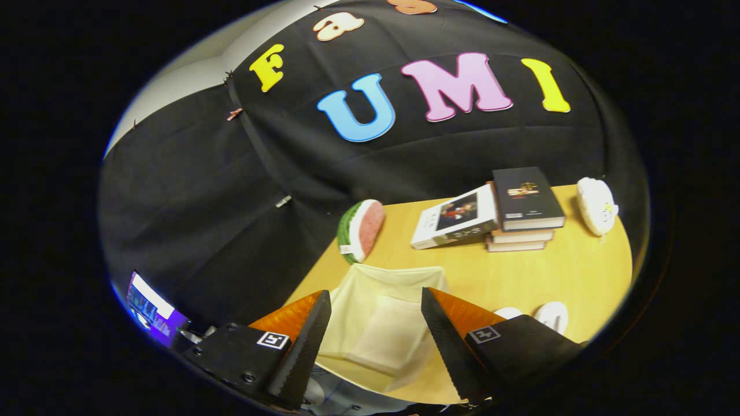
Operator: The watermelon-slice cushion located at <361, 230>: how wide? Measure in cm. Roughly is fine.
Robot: 14
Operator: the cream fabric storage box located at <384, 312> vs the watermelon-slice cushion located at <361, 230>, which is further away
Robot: watermelon-slice cushion
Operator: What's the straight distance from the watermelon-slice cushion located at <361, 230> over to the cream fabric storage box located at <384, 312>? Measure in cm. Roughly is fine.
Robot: 31
